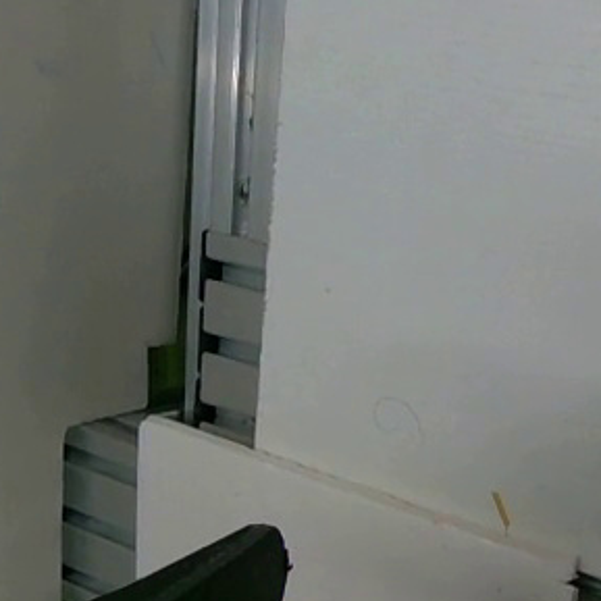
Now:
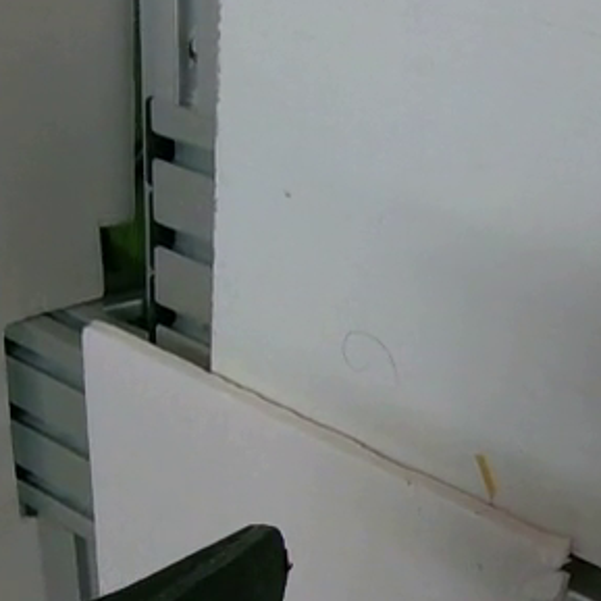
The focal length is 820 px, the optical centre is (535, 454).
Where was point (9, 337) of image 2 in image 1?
[67, 442]
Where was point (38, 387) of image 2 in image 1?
[91, 487]
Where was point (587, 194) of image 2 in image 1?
[574, 264]
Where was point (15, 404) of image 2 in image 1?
[68, 506]
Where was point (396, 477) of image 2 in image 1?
[423, 520]
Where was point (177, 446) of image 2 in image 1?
[222, 519]
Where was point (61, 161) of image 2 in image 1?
[121, 289]
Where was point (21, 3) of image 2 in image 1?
[103, 164]
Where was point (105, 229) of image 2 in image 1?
[152, 349]
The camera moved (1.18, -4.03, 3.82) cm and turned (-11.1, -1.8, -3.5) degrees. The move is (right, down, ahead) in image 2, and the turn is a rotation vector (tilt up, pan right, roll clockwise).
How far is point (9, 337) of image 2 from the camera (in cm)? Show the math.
In image 1: (67, 442)
Lens distortion: too large to triangulate
Estimated depth ≈ 30.1 cm
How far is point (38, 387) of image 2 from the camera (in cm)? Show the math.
In image 1: (91, 487)
Lens distortion: too large to triangulate
Estimated depth ≈ 30.5 cm
